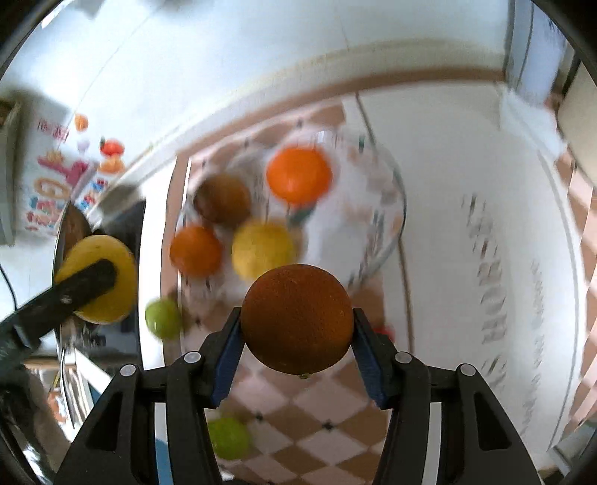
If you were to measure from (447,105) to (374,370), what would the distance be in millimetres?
298

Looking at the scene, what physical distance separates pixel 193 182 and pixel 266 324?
315 mm

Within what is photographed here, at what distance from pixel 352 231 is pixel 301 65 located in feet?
0.783

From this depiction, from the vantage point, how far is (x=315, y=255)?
21.7 centimetres

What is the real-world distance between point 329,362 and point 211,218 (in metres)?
0.192

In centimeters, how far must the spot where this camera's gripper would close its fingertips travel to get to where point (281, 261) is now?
6.8

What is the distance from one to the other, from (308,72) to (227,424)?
1.472 ft

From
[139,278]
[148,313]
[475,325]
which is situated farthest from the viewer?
[139,278]

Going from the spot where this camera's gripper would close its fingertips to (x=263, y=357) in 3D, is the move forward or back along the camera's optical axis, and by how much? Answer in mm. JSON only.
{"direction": "back", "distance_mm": 37}

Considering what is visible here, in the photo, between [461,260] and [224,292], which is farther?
[224,292]

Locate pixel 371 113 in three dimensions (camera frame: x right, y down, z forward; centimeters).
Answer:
(8.9, -16.9, 23.0)

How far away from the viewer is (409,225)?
0.195 m

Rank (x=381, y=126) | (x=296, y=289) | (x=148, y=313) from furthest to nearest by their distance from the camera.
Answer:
(x=148, y=313)
(x=381, y=126)
(x=296, y=289)

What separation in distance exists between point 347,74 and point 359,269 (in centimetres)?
26.9

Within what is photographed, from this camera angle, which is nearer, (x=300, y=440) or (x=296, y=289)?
(x=296, y=289)

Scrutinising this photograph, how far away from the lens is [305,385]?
0.205 meters

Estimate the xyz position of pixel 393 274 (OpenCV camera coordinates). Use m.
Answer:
(0.086, 0.019, 0.194)

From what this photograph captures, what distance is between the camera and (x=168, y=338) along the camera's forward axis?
0.254m

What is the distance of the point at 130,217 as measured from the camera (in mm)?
401

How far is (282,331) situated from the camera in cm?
8.9

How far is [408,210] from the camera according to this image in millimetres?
198

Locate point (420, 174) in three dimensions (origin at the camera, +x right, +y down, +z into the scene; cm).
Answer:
(12.4, -8.0, 19.7)

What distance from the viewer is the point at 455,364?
0.503 ft

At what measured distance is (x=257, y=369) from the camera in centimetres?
22.8

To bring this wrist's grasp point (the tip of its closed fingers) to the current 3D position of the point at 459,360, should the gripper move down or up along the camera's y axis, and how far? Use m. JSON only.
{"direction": "down", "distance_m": 0.060}

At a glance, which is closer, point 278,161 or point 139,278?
point 278,161

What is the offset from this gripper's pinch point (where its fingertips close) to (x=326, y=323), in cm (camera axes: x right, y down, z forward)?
(1.1, -0.8, -4.0)
